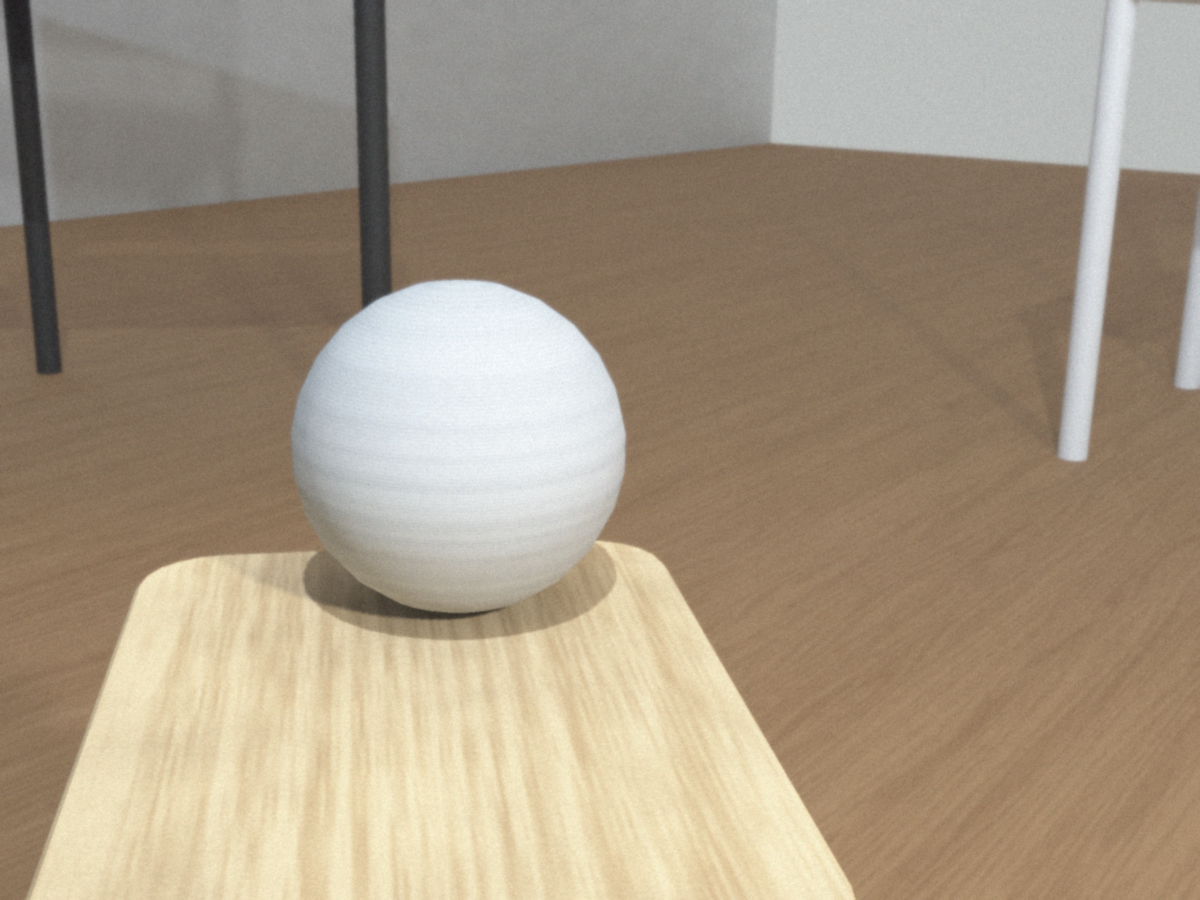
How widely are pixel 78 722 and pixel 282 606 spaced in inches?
25.22

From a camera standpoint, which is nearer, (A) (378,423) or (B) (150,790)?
(B) (150,790)

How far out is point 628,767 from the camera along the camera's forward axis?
0.242 metres

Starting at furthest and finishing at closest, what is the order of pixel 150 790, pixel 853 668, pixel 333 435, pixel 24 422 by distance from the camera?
pixel 24 422 → pixel 853 668 → pixel 333 435 → pixel 150 790

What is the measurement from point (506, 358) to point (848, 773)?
0.620 metres

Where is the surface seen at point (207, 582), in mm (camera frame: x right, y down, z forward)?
(-84, 28, 317)

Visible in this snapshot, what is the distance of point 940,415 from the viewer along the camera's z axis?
1603mm

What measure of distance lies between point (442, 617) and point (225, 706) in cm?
5.3

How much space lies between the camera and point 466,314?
27.7cm

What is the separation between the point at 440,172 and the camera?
3.804 m

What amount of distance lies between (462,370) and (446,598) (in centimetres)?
4.5

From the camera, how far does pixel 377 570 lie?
28.0 centimetres

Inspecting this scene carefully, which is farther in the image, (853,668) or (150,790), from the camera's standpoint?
(853,668)

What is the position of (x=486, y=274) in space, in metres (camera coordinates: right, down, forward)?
(-0.185, -0.286, 2.421)

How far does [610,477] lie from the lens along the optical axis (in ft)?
0.943

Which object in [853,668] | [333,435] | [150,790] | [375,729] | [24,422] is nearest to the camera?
[150,790]

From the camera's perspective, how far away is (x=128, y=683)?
0.269 meters

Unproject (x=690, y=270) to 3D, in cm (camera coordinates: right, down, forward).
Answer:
(15.2, -30.1, 249.3)

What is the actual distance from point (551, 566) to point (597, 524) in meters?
0.012

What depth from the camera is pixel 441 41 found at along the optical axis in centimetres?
372.1

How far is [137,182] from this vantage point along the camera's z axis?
3.083m

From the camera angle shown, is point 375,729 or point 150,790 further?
point 375,729

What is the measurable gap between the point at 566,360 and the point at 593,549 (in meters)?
0.072
